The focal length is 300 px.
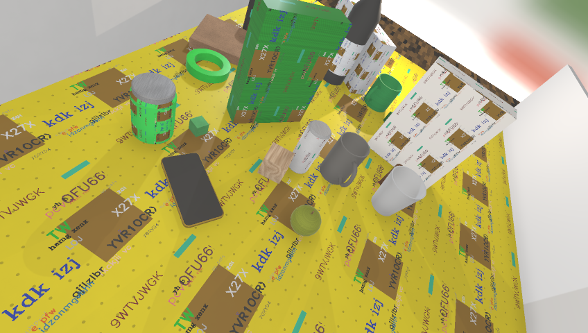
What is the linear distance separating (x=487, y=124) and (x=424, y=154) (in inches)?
6.32

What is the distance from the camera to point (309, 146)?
0.626m

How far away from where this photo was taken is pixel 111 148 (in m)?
0.563

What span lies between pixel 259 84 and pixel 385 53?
1.550ft

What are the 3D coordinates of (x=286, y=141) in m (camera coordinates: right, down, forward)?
(-0.019, -0.065, 0.753)

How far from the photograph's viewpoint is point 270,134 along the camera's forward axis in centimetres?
74.4

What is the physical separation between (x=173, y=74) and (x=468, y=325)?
0.888m

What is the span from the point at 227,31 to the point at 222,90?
0.248 m

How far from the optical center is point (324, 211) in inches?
26.06

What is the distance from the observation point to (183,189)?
1.833ft

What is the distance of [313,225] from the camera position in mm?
568

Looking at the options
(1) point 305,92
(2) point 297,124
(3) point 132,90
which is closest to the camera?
(3) point 132,90

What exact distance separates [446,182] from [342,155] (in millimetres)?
439

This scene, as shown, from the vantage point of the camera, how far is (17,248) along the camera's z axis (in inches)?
16.54

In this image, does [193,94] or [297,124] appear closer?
[193,94]

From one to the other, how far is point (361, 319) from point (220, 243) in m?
0.293

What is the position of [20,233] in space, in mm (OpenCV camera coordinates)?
(-400, 98, 431)

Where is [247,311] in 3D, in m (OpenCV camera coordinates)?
(-0.076, 0.236, 0.480)

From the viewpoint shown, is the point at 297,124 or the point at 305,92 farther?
the point at 297,124

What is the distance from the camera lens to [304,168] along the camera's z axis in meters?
0.681

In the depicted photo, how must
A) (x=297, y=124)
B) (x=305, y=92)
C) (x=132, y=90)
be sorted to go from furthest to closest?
(x=297, y=124) → (x=305, y=92) → (x=132, y=90)

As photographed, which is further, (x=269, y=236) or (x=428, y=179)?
(x=428, y=179)

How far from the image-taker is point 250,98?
26.42 inches
